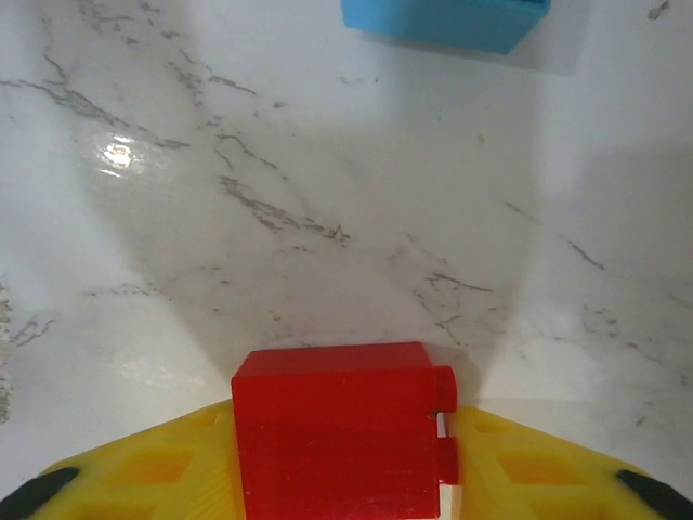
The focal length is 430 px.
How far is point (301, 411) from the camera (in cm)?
8.1
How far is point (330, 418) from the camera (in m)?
0.081
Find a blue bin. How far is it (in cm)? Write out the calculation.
Location: (492, 26)
Opposite edges: (348, 27), (533, 27)
Size in pixels = 533 - 348 = 185 px
Actual size: about 3.2 cm
Depth = focal length * actual size / size in pixels = 430 * 3.2 / 185 = 7.4 cm
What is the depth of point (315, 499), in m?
0.083
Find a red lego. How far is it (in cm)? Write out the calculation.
Location: (340, 443)
Opposite edges: (238, 439), (437, 429)
Size in pixels = sqrt((437 - 238)^2 + (439 - 429)^2) = 199 px
Actual size: about 3.8 cm
Depth = focal length * actual size / size in pixels = 430 * 3.8 / 199 = 8.2 cm
